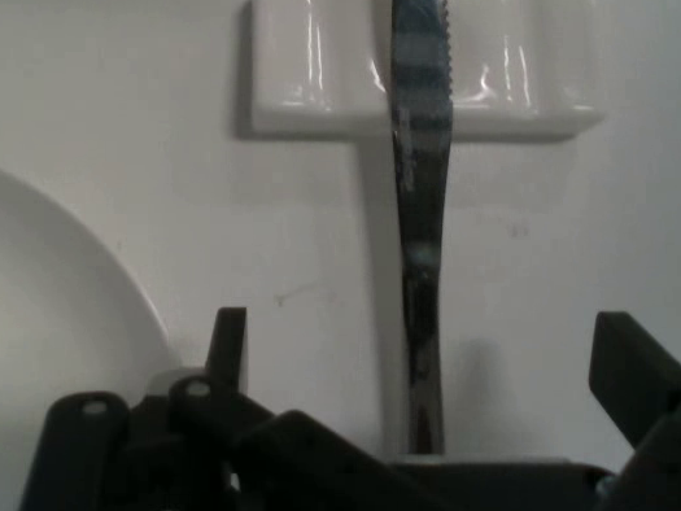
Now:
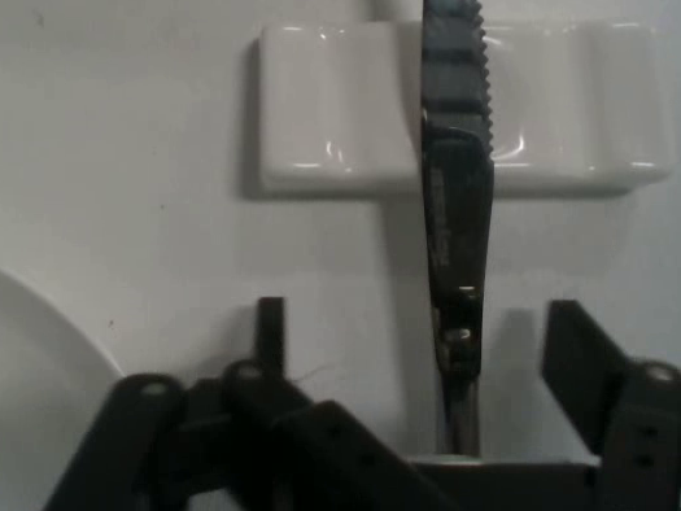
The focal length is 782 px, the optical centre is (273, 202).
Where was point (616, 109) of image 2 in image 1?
[561, 61]
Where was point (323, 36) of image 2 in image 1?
out of view
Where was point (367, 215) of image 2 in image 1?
[344, 155]
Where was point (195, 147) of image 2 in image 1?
[193, 92]
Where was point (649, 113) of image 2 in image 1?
[588, 65]
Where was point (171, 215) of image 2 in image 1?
[172, 152]
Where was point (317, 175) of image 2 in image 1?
[301, 114]
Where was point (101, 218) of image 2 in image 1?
[110, 153]
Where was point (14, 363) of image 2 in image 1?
[34, 274]
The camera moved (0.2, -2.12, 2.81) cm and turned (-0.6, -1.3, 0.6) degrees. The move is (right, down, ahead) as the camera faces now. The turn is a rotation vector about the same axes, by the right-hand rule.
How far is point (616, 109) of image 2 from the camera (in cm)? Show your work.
In image 1: (561, 61)
Lens distortion: small
With the camera's turn undone = (561, 61) rotated by (0.6, 1.3, -0.6) degrees = (580, 48)
Disparity in y = 48 - 109 = -61 px
Pixels from centre = 48 - 202 = -154 px
Depth = (focal length * move down - pixels from centre * move ahead) / disparity = (782 * (-2.12) - (-154) * 2.81) / (-61) = (-1657.84 - (-432.74)) / (-61) = -1225.1 / (-61) = 20.1 cm
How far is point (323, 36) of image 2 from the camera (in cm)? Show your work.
In image 1: out of view, so can't triangulate
Depth ~ 20.1 cm
